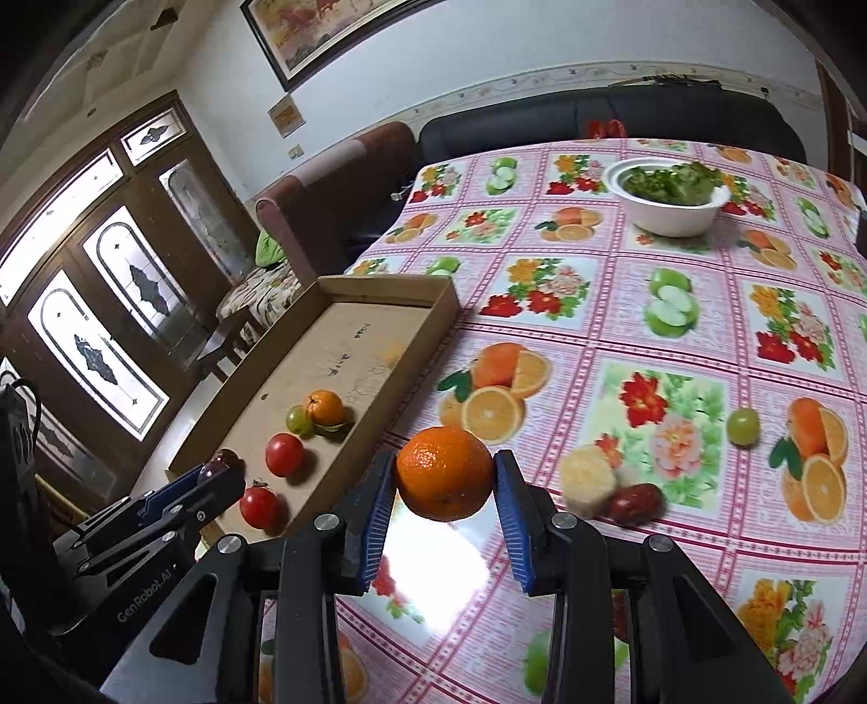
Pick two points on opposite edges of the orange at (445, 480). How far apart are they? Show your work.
Actual size ≈ 3.3 cm
Opposite edges: (445, 427), (445, 521)
Apparent size = 521 - 427 = 94 px
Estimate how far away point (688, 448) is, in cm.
15.5
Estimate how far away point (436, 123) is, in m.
1.362
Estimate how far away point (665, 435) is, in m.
0.167
